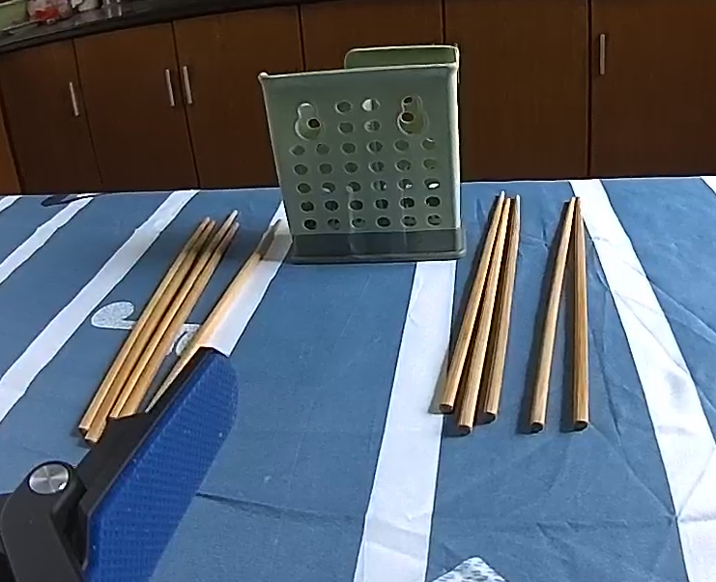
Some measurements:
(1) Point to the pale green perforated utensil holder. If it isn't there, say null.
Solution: [374, 160]
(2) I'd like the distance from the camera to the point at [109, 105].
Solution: about 169.6 cm
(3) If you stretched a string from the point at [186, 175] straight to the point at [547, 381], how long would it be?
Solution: about 164.5 cm
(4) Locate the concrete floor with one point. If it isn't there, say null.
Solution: null
